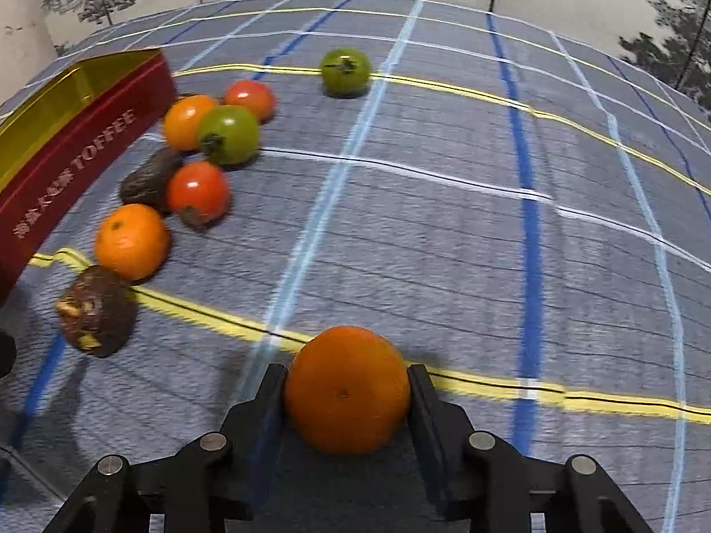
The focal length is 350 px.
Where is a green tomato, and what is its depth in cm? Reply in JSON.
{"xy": [346, 68], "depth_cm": 20.9}
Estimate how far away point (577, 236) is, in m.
0.162
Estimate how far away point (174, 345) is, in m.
0.137
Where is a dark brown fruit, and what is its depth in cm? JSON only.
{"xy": [96, 311], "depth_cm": 11.9}
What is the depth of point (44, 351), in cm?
12.6
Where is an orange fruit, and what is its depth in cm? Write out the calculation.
Location: (346, 392)
Edge pixels: (296, 356), (397, 426)
Size in pixels = sqrt((397 - 296)^2 + (426 - 356)^2) = 123 px
Actual size: about 3.6 cm
Depth = focal length * actual size / size in pixels = 350 * 3.6 / 123 = 10.2 cm
